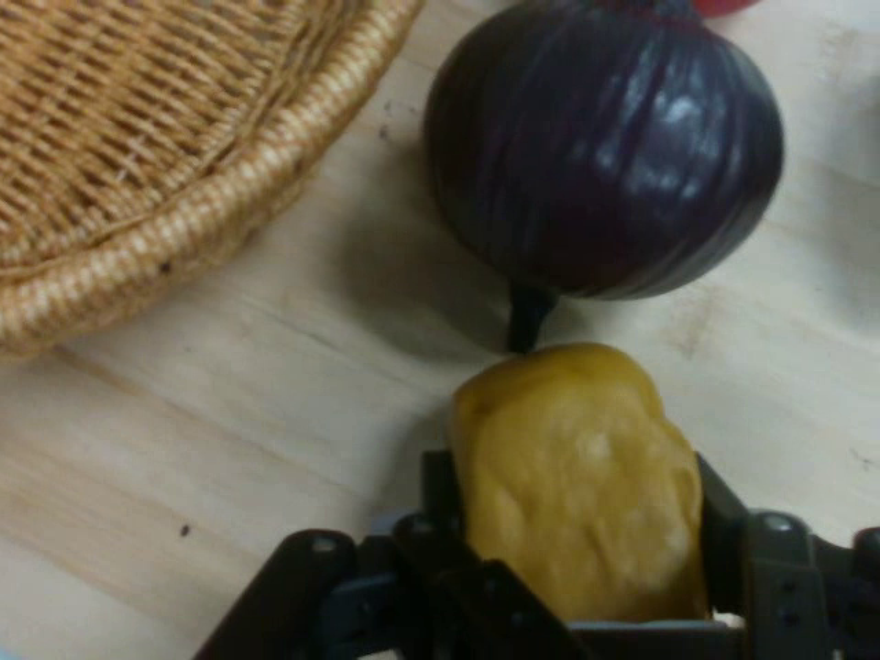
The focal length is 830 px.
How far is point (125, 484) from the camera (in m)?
0.218
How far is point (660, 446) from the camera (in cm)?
15.5
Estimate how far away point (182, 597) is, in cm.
21.2
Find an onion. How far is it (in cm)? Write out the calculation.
Pixel: (605, 145)
Opposite edges: (444, 222), (756, 66)
Size in pixels = √((756 - 444)² + (222 - 66)²) = 349 px
Real size ≈ 7.4 cm
Distance = focal length · real size / size in pixels = 830 · 7.4 / 349 = 17.6 cm
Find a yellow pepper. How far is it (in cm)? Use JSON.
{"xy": [578, 480], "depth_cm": 15.2}
